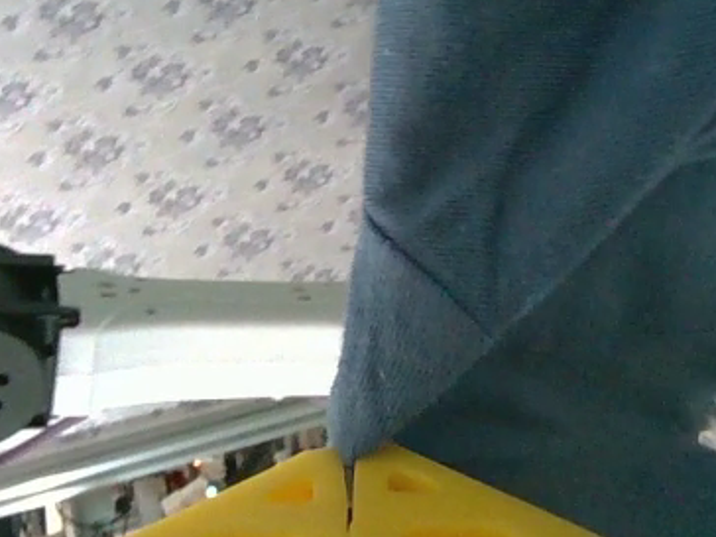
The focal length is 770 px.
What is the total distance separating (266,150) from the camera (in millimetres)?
719

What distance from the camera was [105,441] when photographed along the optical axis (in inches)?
29.57

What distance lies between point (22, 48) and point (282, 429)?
0.42 meters

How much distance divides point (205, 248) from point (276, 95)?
163 millimetres

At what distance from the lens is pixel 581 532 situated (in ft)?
0.24

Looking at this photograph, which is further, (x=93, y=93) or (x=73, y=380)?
(x=93, y=93)

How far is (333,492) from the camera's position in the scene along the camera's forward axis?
0.265 feet

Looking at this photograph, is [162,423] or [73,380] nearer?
[73,380]

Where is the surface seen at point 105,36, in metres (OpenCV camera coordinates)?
(-0.210, -0.192, 0.617)

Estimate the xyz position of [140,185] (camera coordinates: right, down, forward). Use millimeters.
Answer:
(-197, -75, 688)

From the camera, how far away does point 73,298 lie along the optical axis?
0.36 m

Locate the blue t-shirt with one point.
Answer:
(634,97)

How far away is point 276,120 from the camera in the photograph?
27.93 inches

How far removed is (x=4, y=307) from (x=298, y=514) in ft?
0.95

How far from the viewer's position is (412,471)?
0.09 metres

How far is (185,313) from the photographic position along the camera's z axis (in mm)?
381

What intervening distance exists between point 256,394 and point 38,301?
125 millimetres

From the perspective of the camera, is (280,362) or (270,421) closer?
(280,362)
